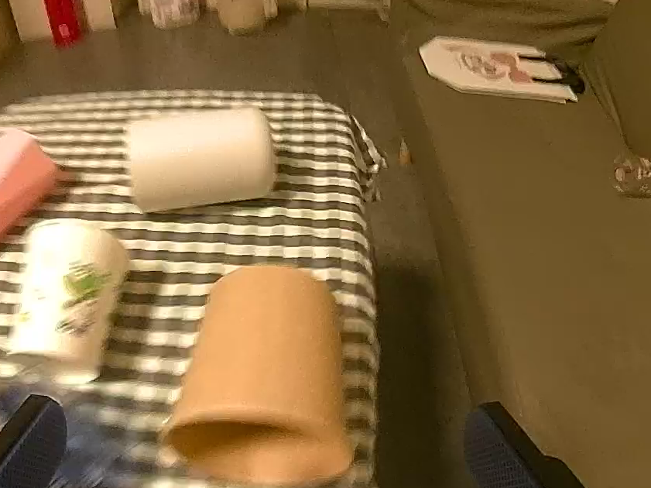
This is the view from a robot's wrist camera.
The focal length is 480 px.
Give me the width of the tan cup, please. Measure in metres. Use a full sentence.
To fit around the tan cup, the fingers should spread 0.069 meters.

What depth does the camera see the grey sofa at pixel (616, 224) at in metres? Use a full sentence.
From the lens, the grey sofa is about 0.616 meters away.

